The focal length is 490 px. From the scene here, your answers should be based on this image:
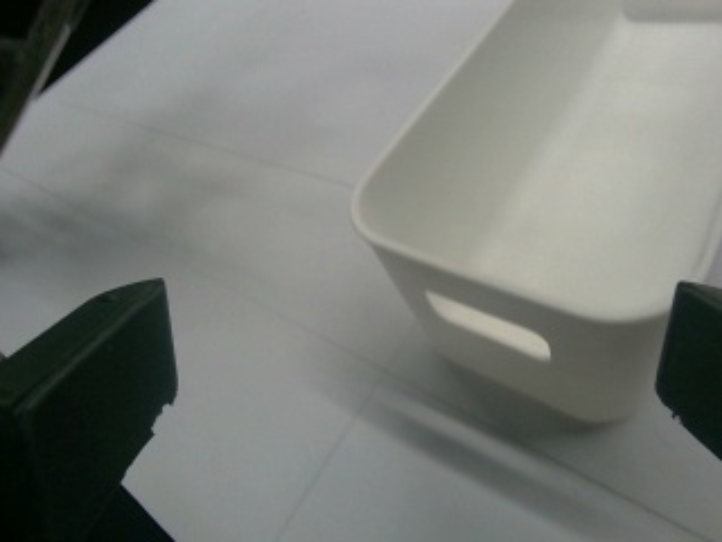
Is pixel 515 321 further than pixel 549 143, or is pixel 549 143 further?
pixel 549 143

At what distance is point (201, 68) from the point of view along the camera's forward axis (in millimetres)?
466

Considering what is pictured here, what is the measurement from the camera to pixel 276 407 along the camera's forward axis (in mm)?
235

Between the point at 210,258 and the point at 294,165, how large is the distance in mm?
85

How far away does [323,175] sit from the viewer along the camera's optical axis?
0.322 m

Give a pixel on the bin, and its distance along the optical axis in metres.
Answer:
(594, 215), 0.237 metres

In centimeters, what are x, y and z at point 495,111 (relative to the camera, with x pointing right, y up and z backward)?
(5.9, 7.0, -21.4)

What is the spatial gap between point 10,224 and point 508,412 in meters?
0.426

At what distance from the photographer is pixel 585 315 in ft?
0.359

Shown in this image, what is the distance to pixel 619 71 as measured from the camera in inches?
11.17

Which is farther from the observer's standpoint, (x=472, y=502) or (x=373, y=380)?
(x=373, y=380)

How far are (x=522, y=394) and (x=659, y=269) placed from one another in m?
0.083

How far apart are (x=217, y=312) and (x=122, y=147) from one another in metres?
0.234

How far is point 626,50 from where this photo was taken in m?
0.290

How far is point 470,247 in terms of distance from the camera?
240 mm

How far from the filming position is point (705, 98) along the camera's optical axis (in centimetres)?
25.5

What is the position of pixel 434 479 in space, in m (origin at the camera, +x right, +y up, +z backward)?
(0.029, -0.083, -0.194)

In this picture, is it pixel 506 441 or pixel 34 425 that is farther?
pixel 506 441
